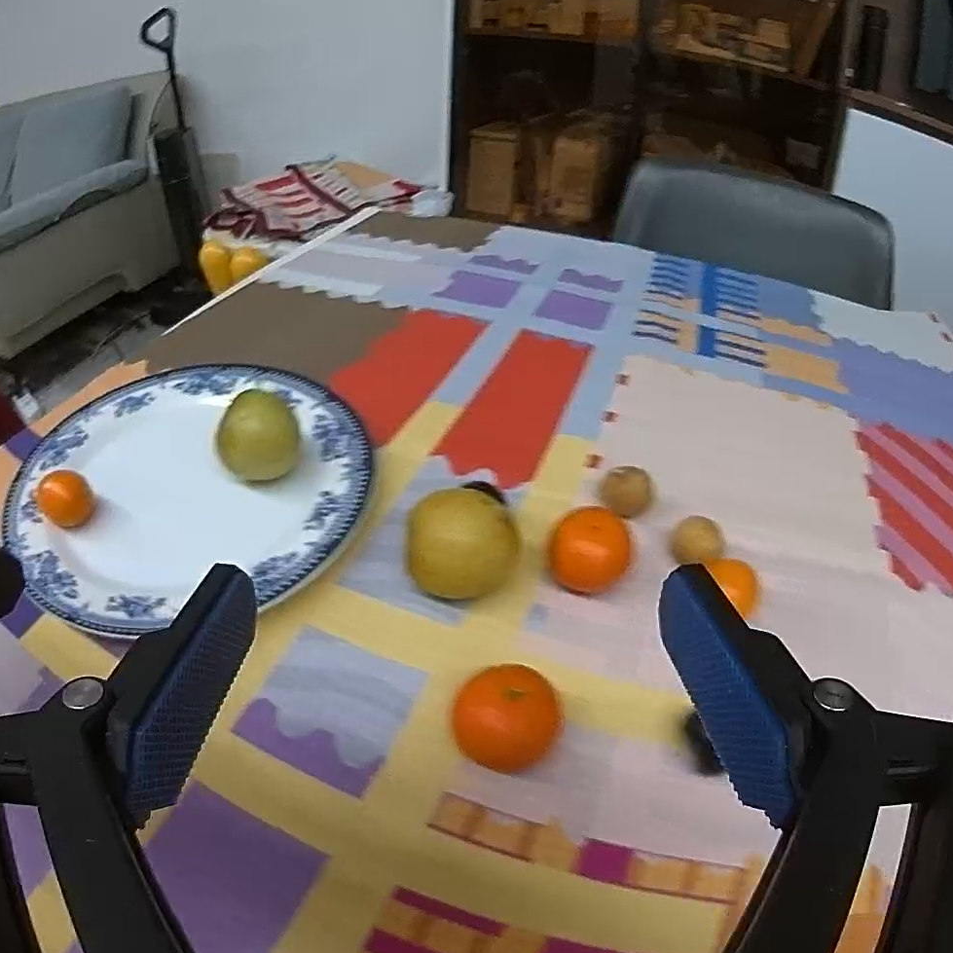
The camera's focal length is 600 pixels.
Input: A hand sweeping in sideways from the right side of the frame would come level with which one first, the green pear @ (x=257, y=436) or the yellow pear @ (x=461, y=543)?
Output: the yellow pear
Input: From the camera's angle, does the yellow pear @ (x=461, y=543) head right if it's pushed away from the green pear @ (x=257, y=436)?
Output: yes
